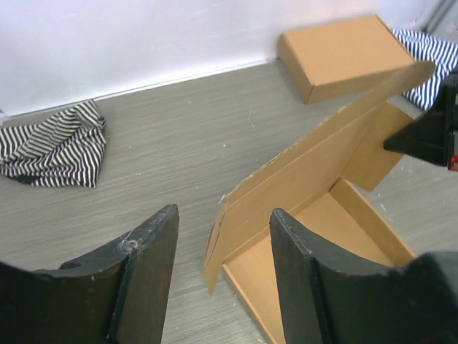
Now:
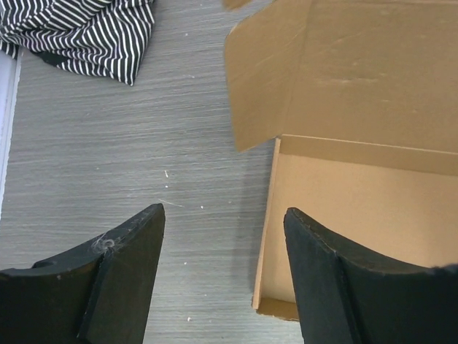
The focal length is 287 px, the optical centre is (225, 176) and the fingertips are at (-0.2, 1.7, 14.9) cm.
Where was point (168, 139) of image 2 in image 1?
[129, 220]
